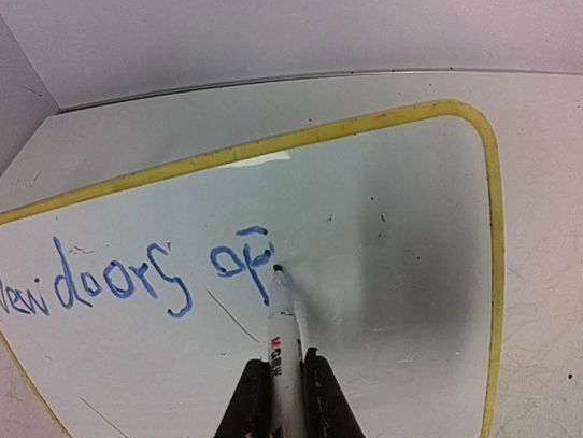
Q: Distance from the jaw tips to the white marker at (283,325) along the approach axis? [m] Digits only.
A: 0.018
